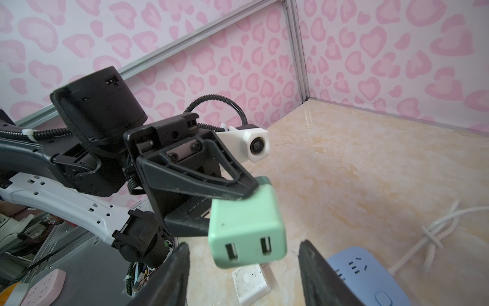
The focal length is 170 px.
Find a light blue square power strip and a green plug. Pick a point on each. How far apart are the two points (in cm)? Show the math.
Light blue square power strip: at (367, 278), depth ≈ 25.4 cm
Green plug: at (247, 238), depth ≈ 8.7 cm
Gap across the image ≈ 22.8 cm
Depth gap = 25.4 - 8.7 = 16.7 cm
Total distance = √(gap across the image² + depth gap²) = √(22.8² + 16.7²) = 28.3 cm
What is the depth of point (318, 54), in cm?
67.3
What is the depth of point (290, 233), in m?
0.378
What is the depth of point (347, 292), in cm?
6.0
